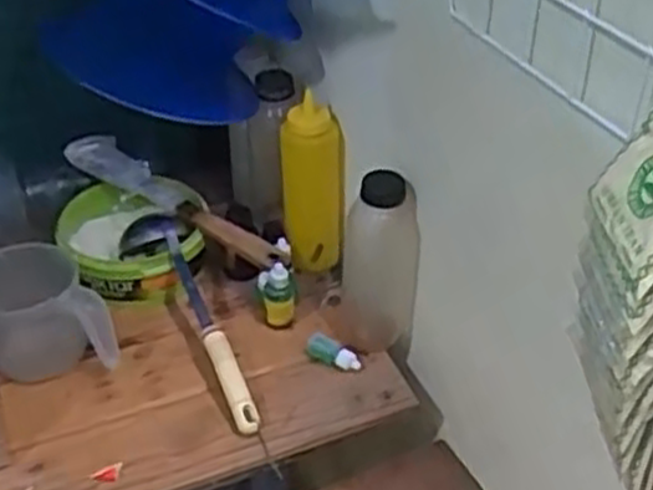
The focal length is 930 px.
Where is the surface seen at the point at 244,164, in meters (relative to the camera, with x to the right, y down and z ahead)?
(-0.095, -0.093, 1.100)

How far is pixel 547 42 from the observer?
649 mm

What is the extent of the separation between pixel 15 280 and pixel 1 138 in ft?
0.849

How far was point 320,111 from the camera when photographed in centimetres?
95.2

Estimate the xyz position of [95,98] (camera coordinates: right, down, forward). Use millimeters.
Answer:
(-245, -155, 1013)

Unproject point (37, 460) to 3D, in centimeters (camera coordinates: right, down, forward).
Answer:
(-25.4, 19.0, 83.5)

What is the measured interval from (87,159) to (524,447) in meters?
0.584

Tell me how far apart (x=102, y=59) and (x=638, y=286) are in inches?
27.07

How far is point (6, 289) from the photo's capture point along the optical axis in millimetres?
905

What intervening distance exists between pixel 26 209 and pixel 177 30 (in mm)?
294

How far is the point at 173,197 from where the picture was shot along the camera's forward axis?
1.026m

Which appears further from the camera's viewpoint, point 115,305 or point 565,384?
point 115,305

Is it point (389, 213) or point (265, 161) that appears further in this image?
point (265, 161)

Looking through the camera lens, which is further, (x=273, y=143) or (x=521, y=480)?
(x=273, y=143)

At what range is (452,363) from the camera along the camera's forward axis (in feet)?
3.226

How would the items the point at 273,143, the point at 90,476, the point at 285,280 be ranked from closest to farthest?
the point at 90,476 < the point at 285,280 < the point at 273,143

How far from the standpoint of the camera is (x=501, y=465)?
35.53 inches

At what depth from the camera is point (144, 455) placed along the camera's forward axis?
2.727 ft

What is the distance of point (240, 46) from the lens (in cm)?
99.1

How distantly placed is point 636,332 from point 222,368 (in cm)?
46.7

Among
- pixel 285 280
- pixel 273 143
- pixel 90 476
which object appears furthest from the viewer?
pixel 273 143

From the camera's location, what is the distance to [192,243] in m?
0.984

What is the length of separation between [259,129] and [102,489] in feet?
1.412
